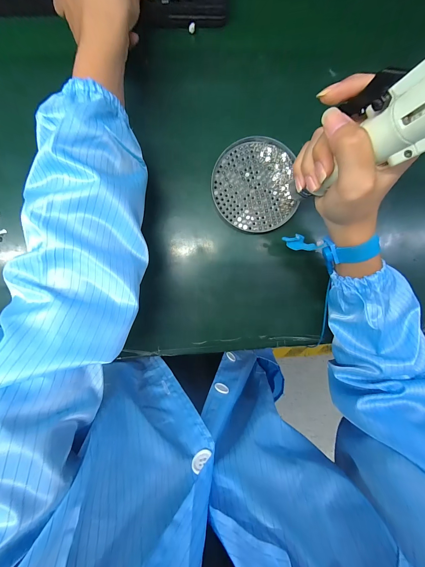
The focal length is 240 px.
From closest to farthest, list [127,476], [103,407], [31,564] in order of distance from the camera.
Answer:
[31,564], [127,476], [103,407]

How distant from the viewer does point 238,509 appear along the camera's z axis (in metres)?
0.18

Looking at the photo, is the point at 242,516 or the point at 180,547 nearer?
the point at 180,547

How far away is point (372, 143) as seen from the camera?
6.32 inches

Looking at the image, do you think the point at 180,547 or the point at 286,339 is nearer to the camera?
the point at 180,547

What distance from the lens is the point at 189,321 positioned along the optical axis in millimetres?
337

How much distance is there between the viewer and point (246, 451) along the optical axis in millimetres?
223

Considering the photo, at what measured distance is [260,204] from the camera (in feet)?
1.04

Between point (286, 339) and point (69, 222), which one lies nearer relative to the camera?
point (69, 222)

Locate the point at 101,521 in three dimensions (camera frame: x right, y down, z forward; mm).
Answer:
(-67, 144, 148)

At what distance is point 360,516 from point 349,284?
19.8 centimetres

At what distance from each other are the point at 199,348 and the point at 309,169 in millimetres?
250

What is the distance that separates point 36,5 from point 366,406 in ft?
1.96

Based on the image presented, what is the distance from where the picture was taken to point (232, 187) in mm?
313

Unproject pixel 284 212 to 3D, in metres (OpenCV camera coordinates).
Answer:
(0.094, -0.093, 0.317)

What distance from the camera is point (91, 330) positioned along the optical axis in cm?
17.0

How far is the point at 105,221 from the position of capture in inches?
7.99

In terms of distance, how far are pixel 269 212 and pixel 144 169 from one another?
16.0 cm

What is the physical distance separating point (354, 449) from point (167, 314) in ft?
0.86

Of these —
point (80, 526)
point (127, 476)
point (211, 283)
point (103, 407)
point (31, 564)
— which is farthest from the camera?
point (211, 283)

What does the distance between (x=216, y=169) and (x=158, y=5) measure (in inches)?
7.64

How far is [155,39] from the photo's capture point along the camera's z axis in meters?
0.30

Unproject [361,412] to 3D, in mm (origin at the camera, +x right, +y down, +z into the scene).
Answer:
(163, 140, 266)
